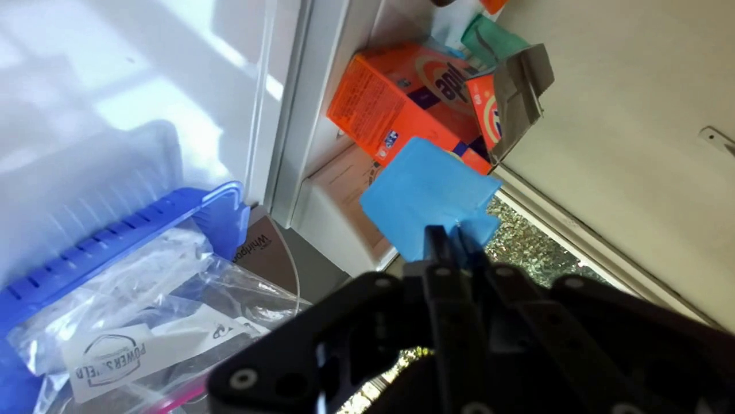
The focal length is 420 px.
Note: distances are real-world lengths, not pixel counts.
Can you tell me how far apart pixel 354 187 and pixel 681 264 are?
1.001m

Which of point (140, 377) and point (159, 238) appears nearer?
point (140, 377)

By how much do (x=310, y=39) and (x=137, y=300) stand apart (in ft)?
1.047

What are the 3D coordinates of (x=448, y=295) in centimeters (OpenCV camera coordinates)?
(2.1, 2.3, 11.3)

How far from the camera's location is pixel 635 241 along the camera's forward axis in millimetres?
1182

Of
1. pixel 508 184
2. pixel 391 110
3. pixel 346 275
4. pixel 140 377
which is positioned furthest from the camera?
pixel 508 184

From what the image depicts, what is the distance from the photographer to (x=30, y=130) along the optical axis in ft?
0.822

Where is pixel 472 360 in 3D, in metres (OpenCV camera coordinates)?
(0.020, 0.030, 0.082)

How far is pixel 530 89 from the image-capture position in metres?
0.608

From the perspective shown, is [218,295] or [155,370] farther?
[218,295]

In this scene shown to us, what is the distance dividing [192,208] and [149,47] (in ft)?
0.440

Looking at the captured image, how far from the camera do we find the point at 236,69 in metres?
0.360

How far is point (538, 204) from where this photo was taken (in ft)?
4.360

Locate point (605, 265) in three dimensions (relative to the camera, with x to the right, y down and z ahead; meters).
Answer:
(0.718, 0.175, 1.290)

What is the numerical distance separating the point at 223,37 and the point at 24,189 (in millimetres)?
171

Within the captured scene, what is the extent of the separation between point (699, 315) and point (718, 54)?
75.5 centimetres

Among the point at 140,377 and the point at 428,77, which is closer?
the point at 140,377

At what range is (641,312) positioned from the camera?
0.107 meters

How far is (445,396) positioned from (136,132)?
32.3cm

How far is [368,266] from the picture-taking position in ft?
2.262

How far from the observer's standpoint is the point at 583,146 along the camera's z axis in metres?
1.110

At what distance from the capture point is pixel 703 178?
98.2 centimetres

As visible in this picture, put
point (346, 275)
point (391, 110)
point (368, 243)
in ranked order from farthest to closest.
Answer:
point (346, 275), point (368, 243), point (391, 110)
